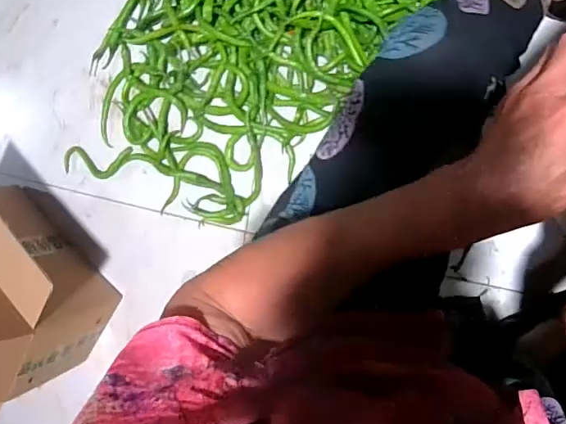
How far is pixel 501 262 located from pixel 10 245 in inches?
29.35

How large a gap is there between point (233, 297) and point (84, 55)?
0.766 metres

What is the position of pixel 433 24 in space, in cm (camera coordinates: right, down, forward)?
(10.8, -13.6, 33.5)

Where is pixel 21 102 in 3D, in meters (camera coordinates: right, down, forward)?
(-0.570, -0.237, 0.975)

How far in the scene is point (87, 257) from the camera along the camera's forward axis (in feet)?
3.017

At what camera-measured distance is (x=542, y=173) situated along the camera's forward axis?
0.260 meters

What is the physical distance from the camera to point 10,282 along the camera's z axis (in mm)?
688

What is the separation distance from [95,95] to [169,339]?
0.728 m

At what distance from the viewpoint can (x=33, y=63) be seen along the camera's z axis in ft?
3.156

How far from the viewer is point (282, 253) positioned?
34.1cm

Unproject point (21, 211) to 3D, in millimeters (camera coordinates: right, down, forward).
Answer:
(-522, -2, 912)

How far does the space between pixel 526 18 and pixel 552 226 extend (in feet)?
1.253

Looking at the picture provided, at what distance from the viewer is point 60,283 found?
0.836 m

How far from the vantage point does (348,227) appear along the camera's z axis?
31.9 cm

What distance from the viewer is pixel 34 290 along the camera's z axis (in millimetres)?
677

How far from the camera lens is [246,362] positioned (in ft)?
1.042
